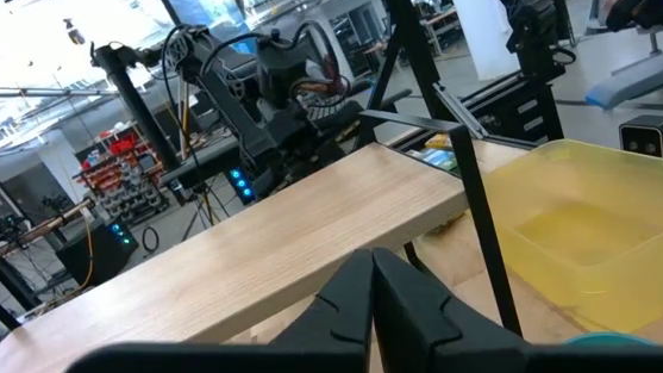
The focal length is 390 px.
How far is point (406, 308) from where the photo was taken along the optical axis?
7.1cm

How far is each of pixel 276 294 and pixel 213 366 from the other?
18.0cm

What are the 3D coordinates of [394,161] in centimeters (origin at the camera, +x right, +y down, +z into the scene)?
(5.0, -2.0, 30.9)

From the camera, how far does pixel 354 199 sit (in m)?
0.277

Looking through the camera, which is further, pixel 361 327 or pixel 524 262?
pixel 524 262

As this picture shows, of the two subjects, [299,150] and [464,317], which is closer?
[464,317]

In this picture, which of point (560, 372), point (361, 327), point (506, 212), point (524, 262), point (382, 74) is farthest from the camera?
point (382, 74)

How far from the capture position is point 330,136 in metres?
0.526

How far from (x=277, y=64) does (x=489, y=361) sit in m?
0.496

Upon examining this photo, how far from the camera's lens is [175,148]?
1.169 metres

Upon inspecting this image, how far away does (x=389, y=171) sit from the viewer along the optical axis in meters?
0.294

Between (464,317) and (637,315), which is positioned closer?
(464,317)

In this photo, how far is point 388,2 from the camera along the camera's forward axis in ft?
2.277

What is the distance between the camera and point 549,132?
0.802m

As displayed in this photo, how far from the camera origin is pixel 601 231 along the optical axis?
34.7cm

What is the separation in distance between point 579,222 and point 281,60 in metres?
0.388

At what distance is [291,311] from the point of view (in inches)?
17.41

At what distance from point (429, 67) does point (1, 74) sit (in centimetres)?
433.6

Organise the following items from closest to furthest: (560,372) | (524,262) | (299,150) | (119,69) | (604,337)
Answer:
(560,372), (604,337), (524,262), (299,150), (119,69)

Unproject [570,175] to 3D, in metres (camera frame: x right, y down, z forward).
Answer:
(0.244, -0.011, 0.387)

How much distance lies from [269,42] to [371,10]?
3.899 metres

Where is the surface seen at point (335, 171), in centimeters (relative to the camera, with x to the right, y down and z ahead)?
(0.3, -1.4, 35.5)

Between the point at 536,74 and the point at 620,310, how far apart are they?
64.8cm
